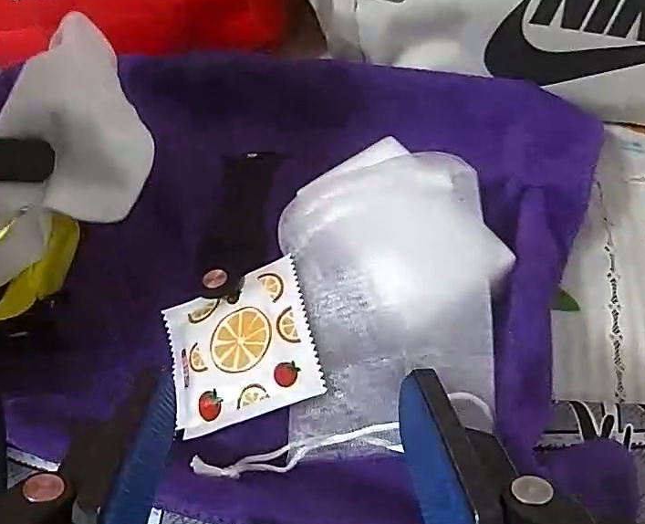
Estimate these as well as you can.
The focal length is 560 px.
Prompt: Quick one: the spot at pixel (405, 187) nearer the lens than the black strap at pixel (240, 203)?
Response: yes

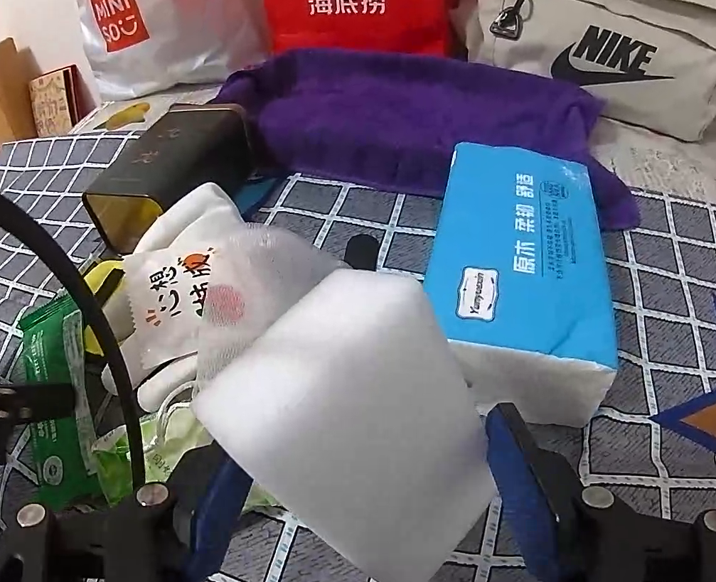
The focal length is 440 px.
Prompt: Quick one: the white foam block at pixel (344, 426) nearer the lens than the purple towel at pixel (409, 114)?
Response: yes

